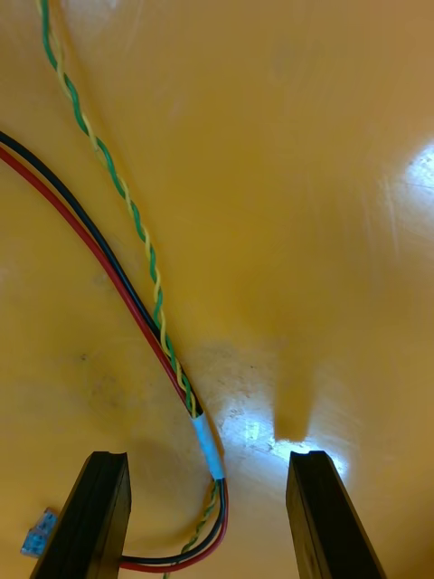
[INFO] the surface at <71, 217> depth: 8.6 cm
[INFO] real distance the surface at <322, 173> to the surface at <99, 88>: 5.2 cm
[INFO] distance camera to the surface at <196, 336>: 9.9 cm
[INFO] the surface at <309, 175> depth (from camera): 8.1 cm
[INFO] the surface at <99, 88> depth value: 7.5 cm
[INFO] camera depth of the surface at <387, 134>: 7.8 cm
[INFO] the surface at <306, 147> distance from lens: 7.9 cm
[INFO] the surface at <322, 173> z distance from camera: 8.1 cm
